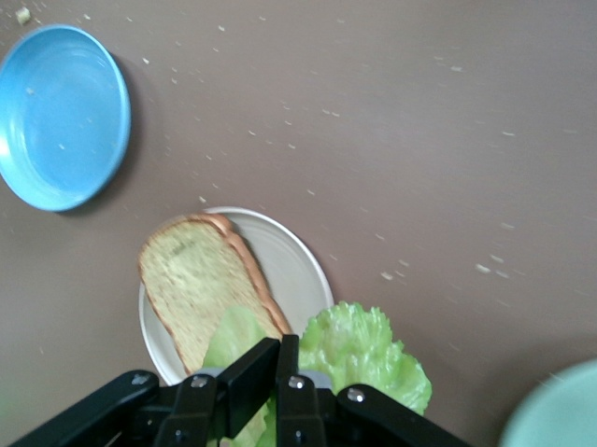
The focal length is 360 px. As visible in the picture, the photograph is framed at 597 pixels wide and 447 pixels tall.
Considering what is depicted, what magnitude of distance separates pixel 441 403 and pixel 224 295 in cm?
20.6

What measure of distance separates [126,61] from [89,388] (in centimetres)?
37.5

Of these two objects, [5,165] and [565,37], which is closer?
[565,37]

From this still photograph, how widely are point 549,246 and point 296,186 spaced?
0.691ft

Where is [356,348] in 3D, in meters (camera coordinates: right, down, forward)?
(0.028, 0.061, 0.176)

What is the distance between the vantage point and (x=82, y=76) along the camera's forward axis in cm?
41.0

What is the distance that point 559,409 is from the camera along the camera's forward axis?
0.845 feet

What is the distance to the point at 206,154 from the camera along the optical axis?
1.199 feet

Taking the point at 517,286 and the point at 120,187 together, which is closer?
the point at 517,286

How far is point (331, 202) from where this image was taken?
1.069 ft

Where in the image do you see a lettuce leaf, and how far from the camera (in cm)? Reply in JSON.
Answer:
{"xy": [360, 350], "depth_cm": 17.6}

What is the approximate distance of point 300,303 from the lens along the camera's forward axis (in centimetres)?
32.7

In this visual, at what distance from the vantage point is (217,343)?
0.597ft

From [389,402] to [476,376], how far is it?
227mm

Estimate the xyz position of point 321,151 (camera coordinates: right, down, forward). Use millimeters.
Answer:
(21, -65, 328)

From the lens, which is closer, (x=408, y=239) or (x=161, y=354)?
(x=408, y=239)

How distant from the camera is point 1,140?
0.429 meters

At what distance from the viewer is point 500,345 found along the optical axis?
28.2 cm
